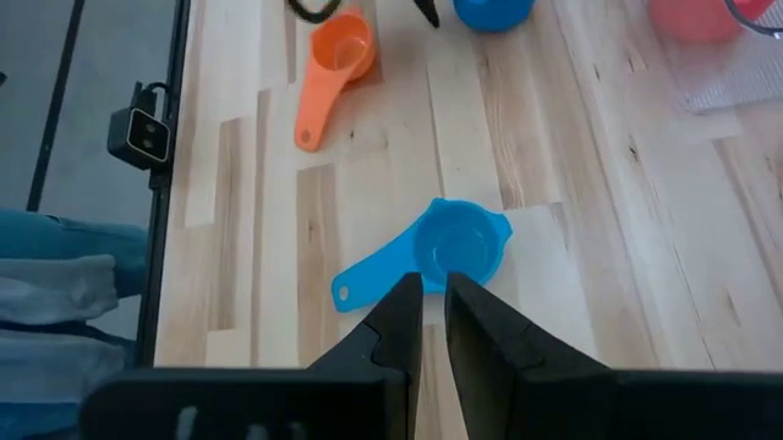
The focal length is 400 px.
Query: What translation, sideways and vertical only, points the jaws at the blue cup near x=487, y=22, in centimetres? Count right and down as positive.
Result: +6.7, -9.9
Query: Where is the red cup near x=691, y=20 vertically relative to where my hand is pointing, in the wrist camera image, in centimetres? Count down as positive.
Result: -9.5
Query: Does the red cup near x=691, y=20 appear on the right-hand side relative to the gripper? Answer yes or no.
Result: Yes
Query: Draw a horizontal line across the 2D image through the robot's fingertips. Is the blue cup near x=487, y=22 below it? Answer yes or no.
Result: No
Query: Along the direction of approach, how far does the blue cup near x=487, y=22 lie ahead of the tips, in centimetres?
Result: 28.6
